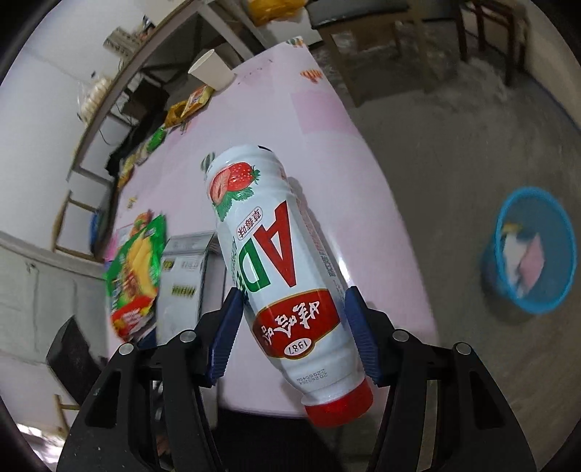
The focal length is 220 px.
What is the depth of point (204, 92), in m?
0.371
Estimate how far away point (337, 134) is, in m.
0.210
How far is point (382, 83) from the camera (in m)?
0.764
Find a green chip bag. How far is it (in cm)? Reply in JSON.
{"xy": [131, 277], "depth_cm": 25.6}
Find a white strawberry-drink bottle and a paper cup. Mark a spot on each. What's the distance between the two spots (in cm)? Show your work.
White strawberry-drink bottle: at (275, 256), depth ≈ 11.2 cm
Paper cup: at (210, 69), depth ≈ 31.8 cm
Difference across the image ≈ 37.7 cm
Depth difference = 31.8 - 11.2 = 20.6 cm
Straight-line distance = sqrt(difference across the image^2 + depth difference^2) = sqrt(37.7^2 + 20.6^2) = 43.0 cm
